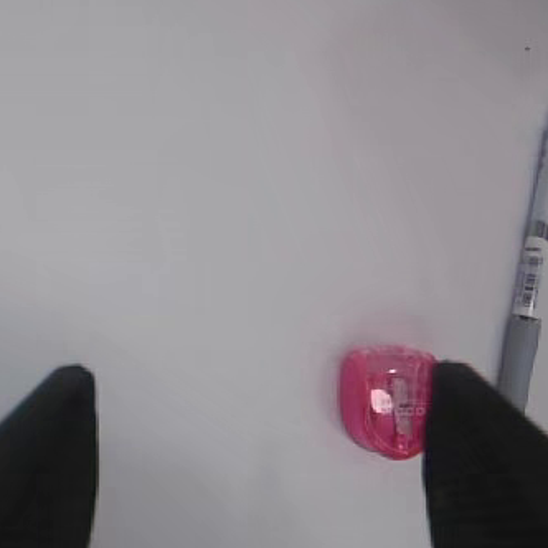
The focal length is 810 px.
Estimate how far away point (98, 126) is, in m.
0.293
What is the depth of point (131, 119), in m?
0.297
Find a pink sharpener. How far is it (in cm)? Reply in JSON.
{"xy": [385, 380], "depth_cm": 30.4}
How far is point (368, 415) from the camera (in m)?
0.300
